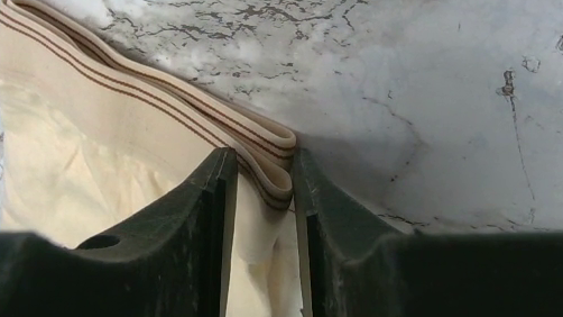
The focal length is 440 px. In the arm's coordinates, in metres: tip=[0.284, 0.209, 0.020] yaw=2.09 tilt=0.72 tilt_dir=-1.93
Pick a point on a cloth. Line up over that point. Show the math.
Cloth: pixel (105, 132)
Spot straight below the gripper: (265, 158)
Offset right in the picture ≈ -0.075 m
Offset up in the picture ≈ -0.003 m
Picture right, in the arm's axes = (cos(yaw), sin(yaw)) = (cos(2.09), sin(2.09)) = (-0.496, 0.868)
Picture up, in the arm's axes = (-sin(yaw), cos(yaw)) = (-0.868, -0.496)
Move = offset right * picture right + offset up * picture up = -0.075 * (-0.496, 0.868) + (-0.003) * (-0.868, -0.496) = (0.040, -0.064) m
New position = tip + move = (0.284, 0.209) + (0.040, -0.064) = (0.324, 0.145) m
Distance to move = sqrt(0.040^2 + (-0.064)^2) = 0.075 m
Already lined up (within 0.02 m)? 0.075 >= 0.02, so no
